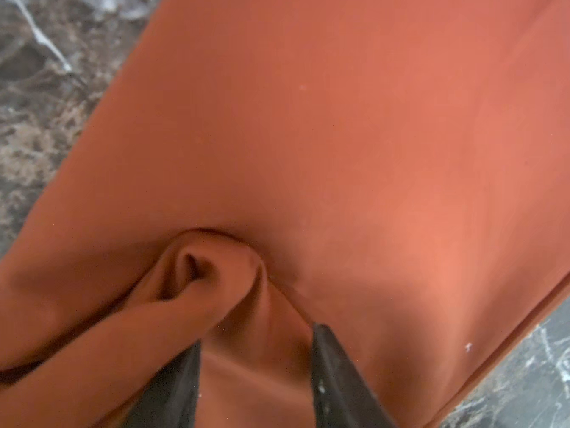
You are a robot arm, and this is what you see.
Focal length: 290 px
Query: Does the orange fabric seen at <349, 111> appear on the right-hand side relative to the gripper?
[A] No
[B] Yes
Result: [B]
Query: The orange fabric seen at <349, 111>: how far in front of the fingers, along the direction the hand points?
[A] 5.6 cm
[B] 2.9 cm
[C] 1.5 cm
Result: [B]
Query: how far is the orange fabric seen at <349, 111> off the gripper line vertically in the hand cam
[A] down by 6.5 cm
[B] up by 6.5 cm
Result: [B]
